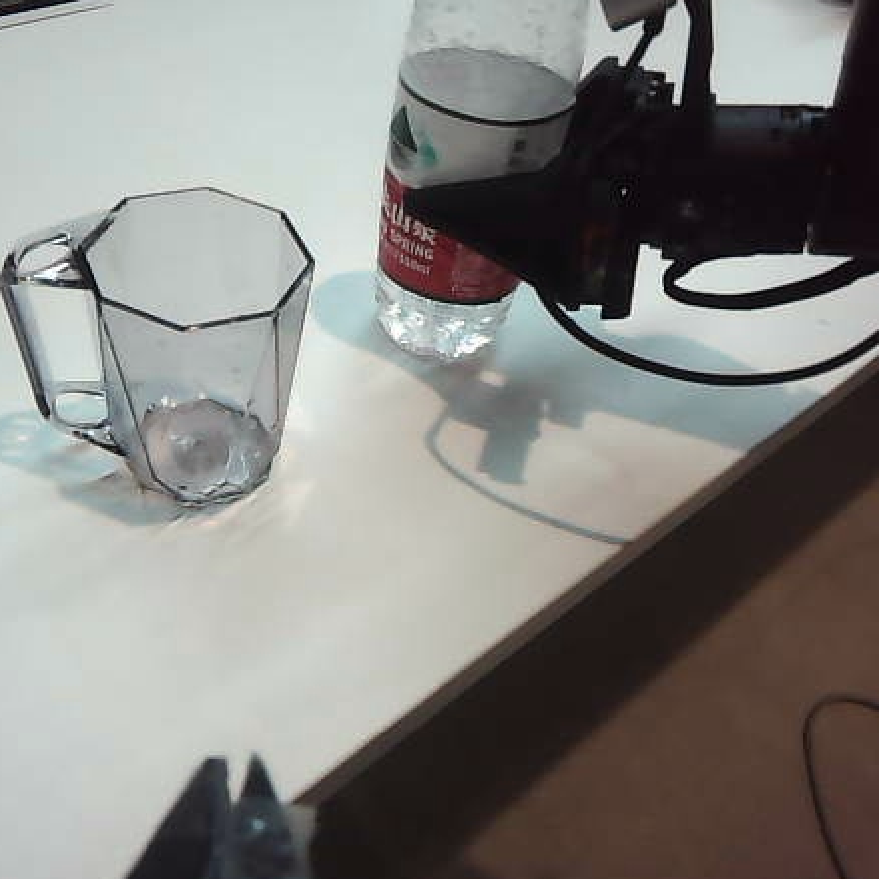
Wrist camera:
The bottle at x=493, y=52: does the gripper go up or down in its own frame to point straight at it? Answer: Up
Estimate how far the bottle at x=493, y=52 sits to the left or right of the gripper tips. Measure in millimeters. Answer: Right by 69 mm
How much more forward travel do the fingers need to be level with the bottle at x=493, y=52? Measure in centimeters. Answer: Approximately 29.3 cm
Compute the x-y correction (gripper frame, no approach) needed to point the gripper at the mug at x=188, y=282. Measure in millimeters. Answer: Left by 46 mm, down by 41 mm
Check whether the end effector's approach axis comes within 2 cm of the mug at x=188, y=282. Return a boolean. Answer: False
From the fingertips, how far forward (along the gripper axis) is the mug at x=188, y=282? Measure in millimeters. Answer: Approximately 274 mm
